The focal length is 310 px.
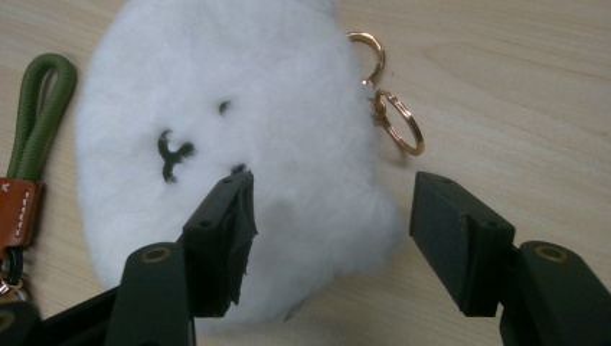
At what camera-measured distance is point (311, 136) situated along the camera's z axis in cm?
13.2

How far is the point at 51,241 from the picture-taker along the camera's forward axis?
16.2cm

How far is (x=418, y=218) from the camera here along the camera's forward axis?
0.311ft

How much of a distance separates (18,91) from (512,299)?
0.802ft

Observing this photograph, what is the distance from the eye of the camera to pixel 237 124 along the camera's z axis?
0.136 metres

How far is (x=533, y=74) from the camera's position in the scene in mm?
131

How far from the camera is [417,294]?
13.0 centimetres

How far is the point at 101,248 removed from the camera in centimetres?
13.8

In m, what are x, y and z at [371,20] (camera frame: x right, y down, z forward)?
(0.031, -0.071, 0.145)

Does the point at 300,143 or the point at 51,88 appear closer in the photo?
the point at 300,143

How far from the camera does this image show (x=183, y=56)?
14.0 centimetres

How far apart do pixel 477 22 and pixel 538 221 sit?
3.47 inches

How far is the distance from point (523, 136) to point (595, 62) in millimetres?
41

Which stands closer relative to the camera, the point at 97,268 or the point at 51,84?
the point at 97,268

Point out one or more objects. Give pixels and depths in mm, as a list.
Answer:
- white plush (231, 144): 136 mm
- green strap (39, 108): 169 mm

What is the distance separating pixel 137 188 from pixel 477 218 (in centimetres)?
13.4

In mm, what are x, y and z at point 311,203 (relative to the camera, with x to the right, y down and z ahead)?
(3, 13, 127)

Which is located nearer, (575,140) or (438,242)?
(438,242)
